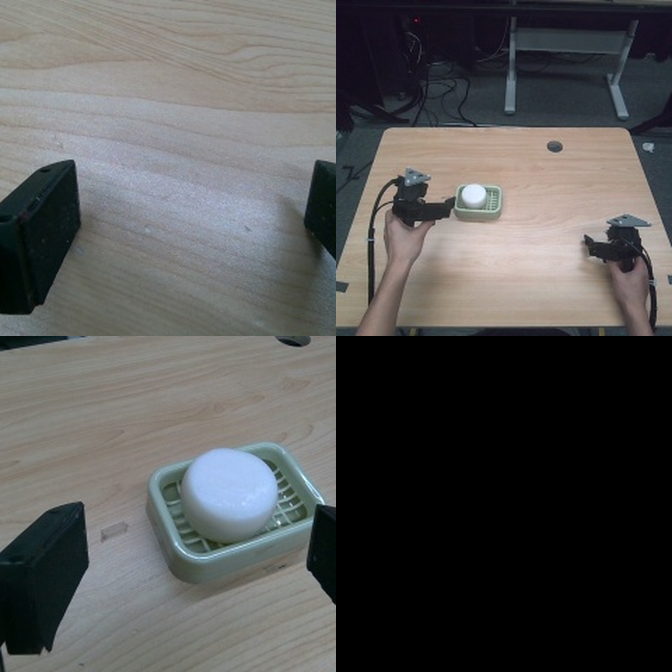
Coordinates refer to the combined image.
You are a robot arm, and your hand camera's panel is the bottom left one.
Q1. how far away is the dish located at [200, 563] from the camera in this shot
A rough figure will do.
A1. It's 8in away.

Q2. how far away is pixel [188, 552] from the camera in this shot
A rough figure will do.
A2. It's 8in away.

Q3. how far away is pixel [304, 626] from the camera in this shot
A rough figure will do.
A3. It's 8in away.

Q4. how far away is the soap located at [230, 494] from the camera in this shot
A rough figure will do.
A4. It's 8in away.

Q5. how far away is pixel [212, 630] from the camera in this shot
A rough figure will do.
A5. It's 8in away.

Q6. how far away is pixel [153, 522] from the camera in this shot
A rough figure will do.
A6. It's 9in away.

